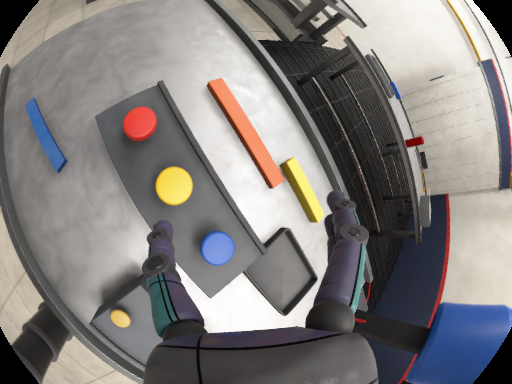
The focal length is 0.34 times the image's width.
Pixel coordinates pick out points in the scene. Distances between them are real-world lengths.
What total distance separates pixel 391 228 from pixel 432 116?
300.7cm

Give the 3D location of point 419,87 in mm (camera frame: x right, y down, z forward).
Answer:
(3797, -2427, 2223)

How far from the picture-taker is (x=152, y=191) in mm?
210

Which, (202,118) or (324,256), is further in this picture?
(324,256)

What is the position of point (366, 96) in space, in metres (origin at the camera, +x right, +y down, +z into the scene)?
(2.188, -1.891, 2.605)

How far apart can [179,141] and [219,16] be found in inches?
19.20

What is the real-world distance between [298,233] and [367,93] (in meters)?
3.830

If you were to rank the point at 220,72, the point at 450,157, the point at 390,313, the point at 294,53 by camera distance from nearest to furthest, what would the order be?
the point at 220,72 < the point at 294,53 < the point at 390,313 < the point at 450,157

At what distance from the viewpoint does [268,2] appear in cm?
131.1

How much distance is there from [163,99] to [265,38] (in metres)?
2.099

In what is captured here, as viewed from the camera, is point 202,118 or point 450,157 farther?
point 450,157

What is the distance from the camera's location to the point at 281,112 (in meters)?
0.401

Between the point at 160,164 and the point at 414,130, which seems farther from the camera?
the point at 414,130

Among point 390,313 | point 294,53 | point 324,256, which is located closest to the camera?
point 324,256

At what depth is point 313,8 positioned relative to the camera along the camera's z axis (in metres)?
1.097

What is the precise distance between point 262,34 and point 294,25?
43.6 centimetres

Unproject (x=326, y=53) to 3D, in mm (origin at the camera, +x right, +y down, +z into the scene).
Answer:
(1159, -2278, 2066)

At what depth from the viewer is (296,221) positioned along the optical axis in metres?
0.390

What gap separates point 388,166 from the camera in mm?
2663

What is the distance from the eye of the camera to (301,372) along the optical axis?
0.054 ft

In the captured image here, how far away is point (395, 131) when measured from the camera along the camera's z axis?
1.068m

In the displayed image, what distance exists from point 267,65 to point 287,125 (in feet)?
0.584

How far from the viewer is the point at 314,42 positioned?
6.237 ft
